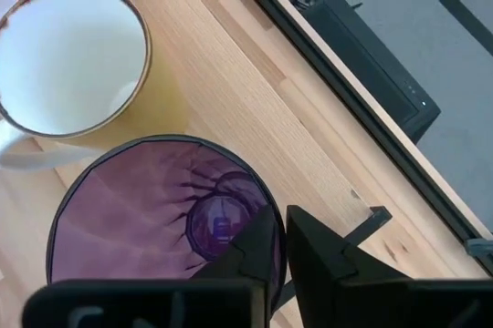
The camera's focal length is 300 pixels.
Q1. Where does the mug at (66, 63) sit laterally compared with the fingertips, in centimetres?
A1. left by 11.8 centimetres

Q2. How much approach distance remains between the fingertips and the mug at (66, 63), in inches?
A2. 3.2 inches

